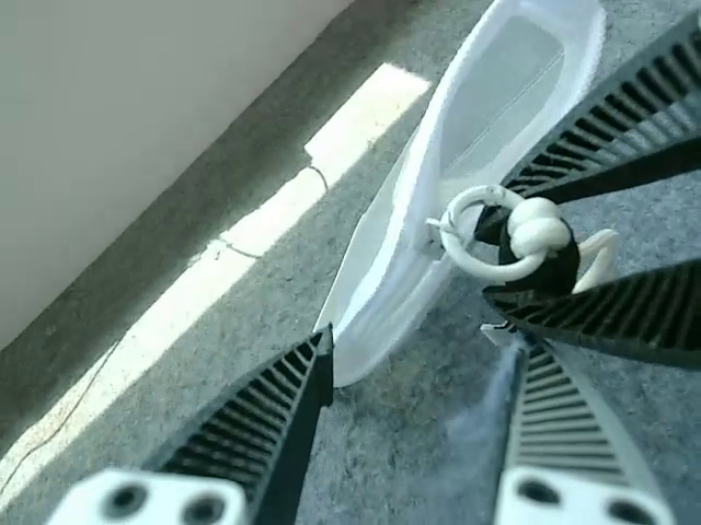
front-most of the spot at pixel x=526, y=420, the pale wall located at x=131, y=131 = spot at pixel x=526, y=420
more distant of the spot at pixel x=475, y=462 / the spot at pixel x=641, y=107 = spot at pixel x=475, y=462
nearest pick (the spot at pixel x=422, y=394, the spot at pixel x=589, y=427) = spot at pixel x=589, y=427
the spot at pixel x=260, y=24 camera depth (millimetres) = 490
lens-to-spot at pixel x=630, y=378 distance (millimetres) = 243
